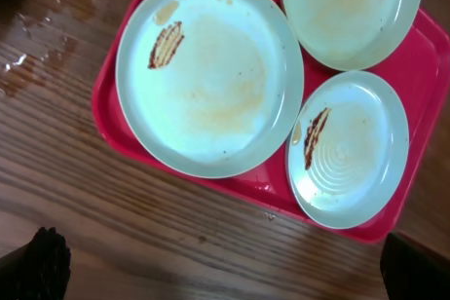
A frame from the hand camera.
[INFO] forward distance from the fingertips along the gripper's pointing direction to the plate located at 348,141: 27.3 cm
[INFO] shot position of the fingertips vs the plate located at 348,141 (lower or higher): lower
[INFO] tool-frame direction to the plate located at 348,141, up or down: down
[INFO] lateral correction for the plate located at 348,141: 15.0 cm right
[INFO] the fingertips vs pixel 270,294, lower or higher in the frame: higher
